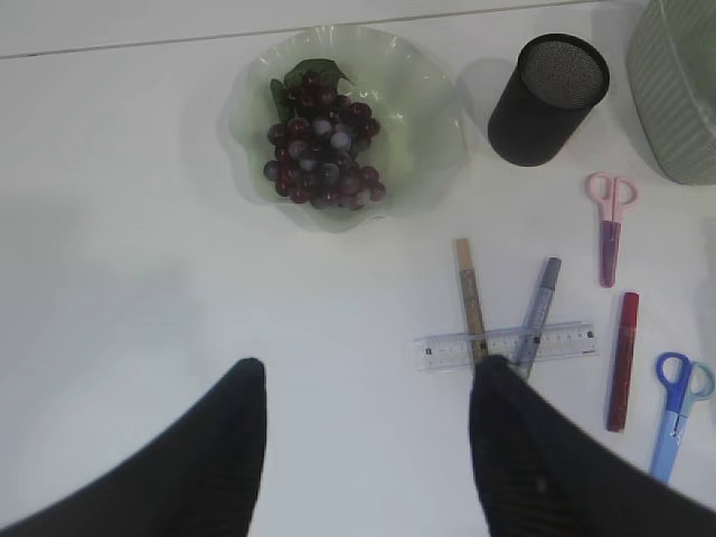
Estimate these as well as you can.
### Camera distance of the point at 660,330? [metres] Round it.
Maybe 0.52 metres.

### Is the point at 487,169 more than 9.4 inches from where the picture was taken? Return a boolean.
True

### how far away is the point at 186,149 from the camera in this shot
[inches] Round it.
It's 22 inches away.

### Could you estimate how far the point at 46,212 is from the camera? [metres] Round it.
It's roughly 0.53 metres from the lens.

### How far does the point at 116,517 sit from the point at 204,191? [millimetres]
Estimated: 501 millimetres.

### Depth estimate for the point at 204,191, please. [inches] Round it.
Roughly 21 inches.

